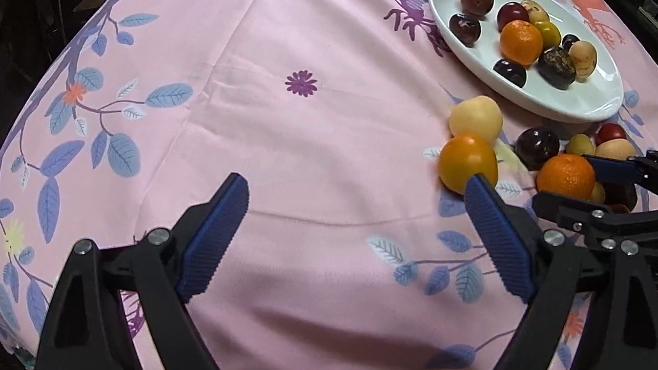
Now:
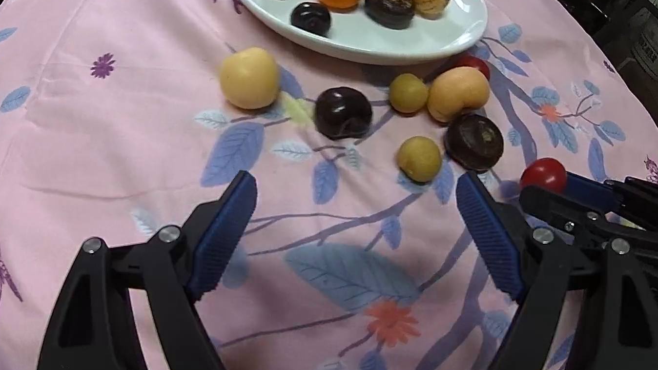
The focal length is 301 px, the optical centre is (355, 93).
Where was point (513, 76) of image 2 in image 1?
[634, 137]
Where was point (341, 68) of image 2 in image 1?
[528, 119]
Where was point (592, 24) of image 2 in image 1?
out of view
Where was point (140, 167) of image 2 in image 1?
[374, 196]
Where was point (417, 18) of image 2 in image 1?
[575, 81]
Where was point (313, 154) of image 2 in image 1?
[523, 192]
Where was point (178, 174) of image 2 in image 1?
[417, 204]
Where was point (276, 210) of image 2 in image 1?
hidden
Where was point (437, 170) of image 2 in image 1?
hidden
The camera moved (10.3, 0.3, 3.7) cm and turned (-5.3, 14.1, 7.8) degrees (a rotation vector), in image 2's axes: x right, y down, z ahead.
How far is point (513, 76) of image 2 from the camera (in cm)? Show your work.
Match in image 1: (634, 137)
Lens distortion: too large to triangulate
Depth by eye ≈ 26.4 cm
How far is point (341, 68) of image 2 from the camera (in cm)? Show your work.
Match in image 1: (528, 119)
Lens distortion: too large to triangulate
Depth by eye ≈ 22.5 cm
